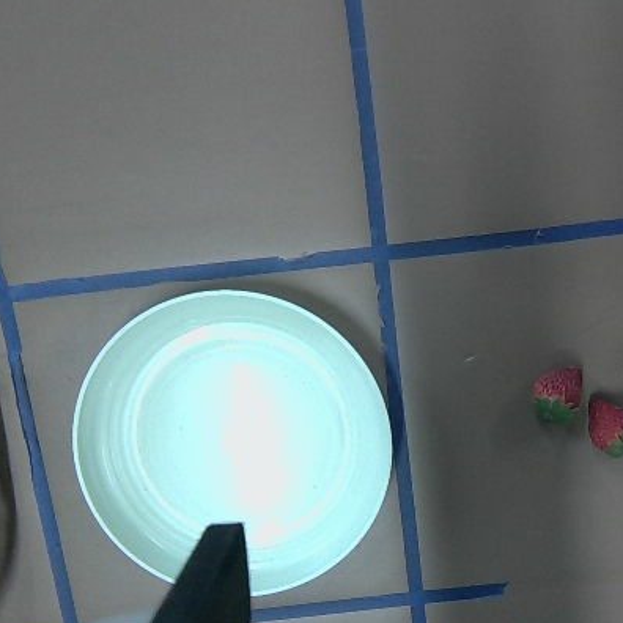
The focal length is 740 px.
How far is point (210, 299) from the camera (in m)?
0.444
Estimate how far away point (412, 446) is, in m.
0.484
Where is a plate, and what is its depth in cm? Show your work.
Location: (228, 408)
Endpoints: (74, 416), (391, 463)
Apparent span = √((391 - 74)² + (463 - 416)²) = 320 px
Actual span ≈ 19.8 cm
Depth = focal length · actual span / apparent span = 740 · 19.8 / 320 = 45.8 cm
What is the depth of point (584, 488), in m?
0.494
